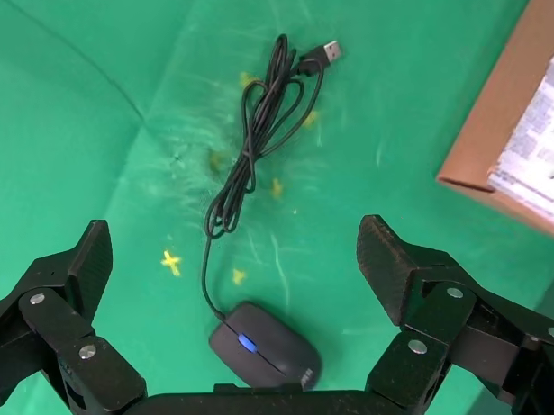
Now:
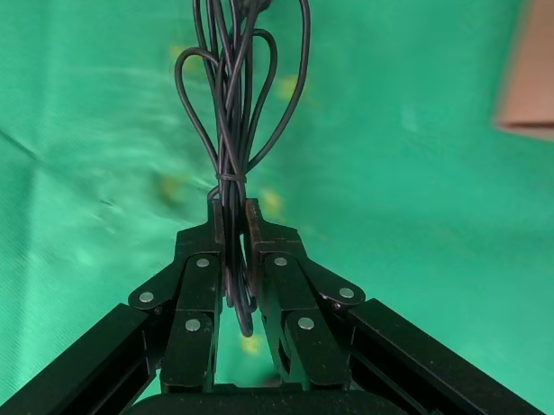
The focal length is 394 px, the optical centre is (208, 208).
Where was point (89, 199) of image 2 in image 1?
[167, 153]
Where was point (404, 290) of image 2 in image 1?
[347, 272]
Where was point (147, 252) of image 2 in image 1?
[191, 197]
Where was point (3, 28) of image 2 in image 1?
[148, 39]
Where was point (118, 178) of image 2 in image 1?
[187, 146]
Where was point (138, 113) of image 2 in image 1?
[210, 109]
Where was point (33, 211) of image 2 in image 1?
[132, 152]
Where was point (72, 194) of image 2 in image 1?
[157, 148]
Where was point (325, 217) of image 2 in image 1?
[307, 207]
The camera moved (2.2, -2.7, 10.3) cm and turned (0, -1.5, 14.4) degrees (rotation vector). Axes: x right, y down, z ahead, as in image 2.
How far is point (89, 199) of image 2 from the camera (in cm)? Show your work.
Same point in image 1: (167, 153)
Lens distortion: small
With the camera's turn undone = (167, 153) rotated by (0, 1.5, -14.4) degrees = (165, 164)
Shift in x = 165 − 89 = 76 px
Pixels from centre = 165 − 208 = -43 px
Depth = (focal length × move right − pixels from centre × move ahead) / shift = (394 × 2.2 − (-43) × 10.3) / 76 = (866.8 − (-442.9)) / 76 = 1309.7 / 76 = 17.2 cm
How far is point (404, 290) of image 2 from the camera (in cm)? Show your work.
Same point in image 1: (347, 272)
Lens distortion: small
With the camera's turn undone = (347, 272) rotated by (0, 1.5, -14.4) degrees = (370, 234)
Shift in y = 234 − 290 = -56 px
Pixels from centre = 234 − 208 = 26 px
Depth = (focal length × move down − pixels from centre × move ahead) / shift = (394 × (-2.7) − 26 × 10.3) / (-56) = (-1063.8 − 267.8) / (-56) = -1331.6 / (-56) = 23.8 cm
